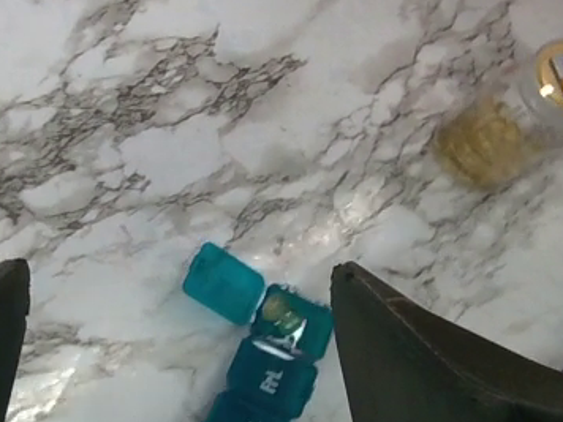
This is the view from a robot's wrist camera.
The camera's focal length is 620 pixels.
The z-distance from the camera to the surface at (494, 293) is 36.2 centimeters.
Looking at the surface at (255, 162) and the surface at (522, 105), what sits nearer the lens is the surface at (522, 105).
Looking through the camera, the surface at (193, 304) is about 32.4 centimeters away.
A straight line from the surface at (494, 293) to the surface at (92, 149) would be 23.8 centimeters long.
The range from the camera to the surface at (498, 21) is 41.8 centimeters.
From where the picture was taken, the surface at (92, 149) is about 33.5 centimeters away.
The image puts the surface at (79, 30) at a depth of 35.4 centimeters.
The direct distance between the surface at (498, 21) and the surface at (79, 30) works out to 26.8 centimeters.
